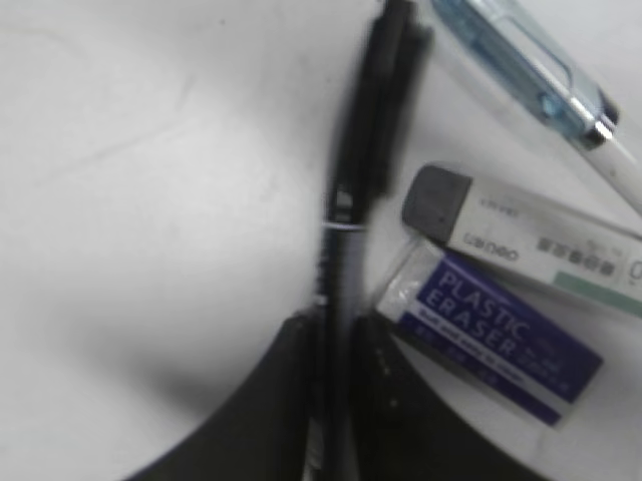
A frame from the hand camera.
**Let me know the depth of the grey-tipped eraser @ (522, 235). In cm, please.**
10.3 centimetres.

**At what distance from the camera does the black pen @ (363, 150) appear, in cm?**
10.9 centimetres.

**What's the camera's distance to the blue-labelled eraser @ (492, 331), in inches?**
4.1 inches.

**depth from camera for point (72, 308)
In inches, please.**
4.7 inches.

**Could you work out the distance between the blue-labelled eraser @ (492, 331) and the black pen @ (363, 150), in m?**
0.047 metres.

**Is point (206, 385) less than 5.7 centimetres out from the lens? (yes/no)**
No.

